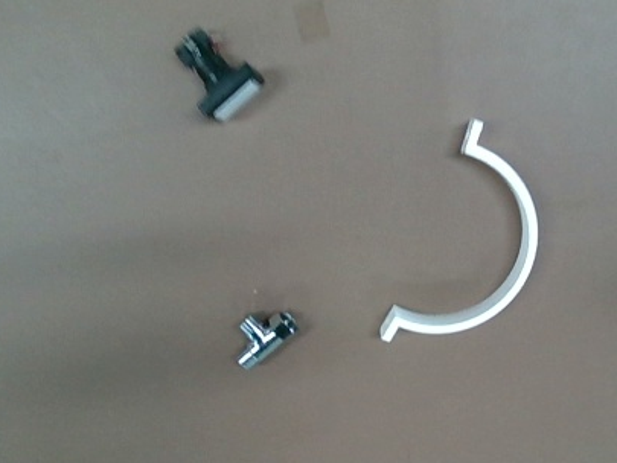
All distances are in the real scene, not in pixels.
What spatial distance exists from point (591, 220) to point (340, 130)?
0.734 ft

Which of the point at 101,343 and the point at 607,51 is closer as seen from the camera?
the point at 607,51

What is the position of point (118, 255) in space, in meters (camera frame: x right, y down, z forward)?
(-0.160, 0.021, 0.522)

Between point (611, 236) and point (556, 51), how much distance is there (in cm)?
16.0

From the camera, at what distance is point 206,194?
506 mm

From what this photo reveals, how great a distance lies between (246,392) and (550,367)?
277 mm

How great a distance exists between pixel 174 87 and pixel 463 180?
0.798 ft

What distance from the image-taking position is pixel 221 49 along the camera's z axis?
48.5 cm

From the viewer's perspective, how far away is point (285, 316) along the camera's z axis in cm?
51.1

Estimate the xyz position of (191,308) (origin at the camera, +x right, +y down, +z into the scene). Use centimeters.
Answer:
(-10.1, 6.8, 52.5)

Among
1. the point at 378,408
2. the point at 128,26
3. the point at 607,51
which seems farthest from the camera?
the point at 378,408

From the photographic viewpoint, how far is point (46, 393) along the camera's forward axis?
1.811 feet

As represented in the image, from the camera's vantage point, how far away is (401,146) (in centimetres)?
48.3

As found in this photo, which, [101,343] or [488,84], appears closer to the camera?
[488,84]

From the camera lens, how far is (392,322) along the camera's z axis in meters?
0.494

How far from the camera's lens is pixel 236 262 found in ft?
1.685

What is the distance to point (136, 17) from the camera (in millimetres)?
487

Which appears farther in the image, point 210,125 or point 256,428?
point 256,428

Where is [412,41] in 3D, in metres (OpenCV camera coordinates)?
(0.082, -0.148, 0.469)

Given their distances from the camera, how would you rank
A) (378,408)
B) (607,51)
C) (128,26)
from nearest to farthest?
(607,51)
(128,26)
(378,408)

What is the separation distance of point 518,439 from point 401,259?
8.11 inches

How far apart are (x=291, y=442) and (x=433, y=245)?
0.225 m

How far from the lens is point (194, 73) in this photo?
0.490 m
